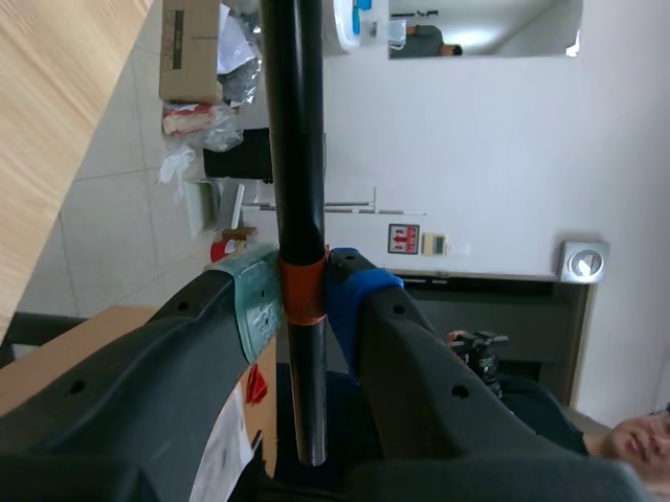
Find which of the spot at pixel (454, 107) and the spot at pixel (129, 26) lies farther from the camera. -> spot at pixel (454, 107)
From where this photo was taken, how far away is the spot at pixel (327, 161)? I need it in meters. -> 2.3
Out of the spot at pixel (154, 48) and the spot at pixel (81, 256), which is closer in? -> spot at pixel (81, 256)
the depth at the spot at pixel (231, 104)? I need it in meters. -> 1.9
depth of the spot at pixel (183, 192)
I need it in meters. -> 2.0
